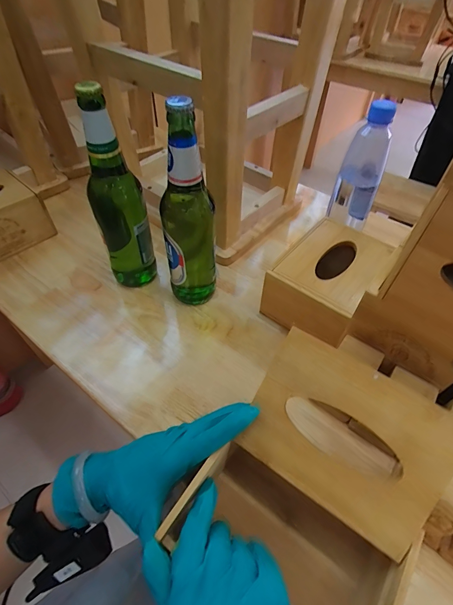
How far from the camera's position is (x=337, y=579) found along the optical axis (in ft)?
0.888

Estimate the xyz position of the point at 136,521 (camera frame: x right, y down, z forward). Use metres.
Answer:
(-0.076, 0.184, 0.271)

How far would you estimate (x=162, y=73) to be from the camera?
57.1 centimetres

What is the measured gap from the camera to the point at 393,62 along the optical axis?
1345 mm

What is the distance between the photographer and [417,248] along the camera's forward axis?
257 millimetres

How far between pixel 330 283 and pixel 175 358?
22.3 cm

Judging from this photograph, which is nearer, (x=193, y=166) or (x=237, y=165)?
(x=193, y=166)

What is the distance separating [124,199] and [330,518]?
417mm

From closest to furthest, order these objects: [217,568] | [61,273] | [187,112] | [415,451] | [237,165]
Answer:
[217,568], [415,451], [187,112], [237,165], [61,273]

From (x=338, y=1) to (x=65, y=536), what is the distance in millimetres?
686

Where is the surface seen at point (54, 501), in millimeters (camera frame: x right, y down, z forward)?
(-162, 187, 303)

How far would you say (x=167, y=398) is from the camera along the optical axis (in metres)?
0.391

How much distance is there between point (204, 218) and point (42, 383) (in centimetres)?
109.7

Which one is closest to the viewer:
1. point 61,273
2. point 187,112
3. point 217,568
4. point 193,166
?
point 217,568

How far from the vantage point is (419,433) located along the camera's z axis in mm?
233

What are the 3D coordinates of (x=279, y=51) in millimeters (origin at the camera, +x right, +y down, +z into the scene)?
(87, -413, 532)

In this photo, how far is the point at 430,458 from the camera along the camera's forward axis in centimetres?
23.0

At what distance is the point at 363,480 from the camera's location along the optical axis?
251mm

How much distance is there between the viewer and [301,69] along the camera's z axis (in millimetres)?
470

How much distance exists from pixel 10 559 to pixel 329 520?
29.4 cm

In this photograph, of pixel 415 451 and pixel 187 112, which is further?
pixel 187 112

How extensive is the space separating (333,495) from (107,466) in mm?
204

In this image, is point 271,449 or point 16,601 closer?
point 271,449
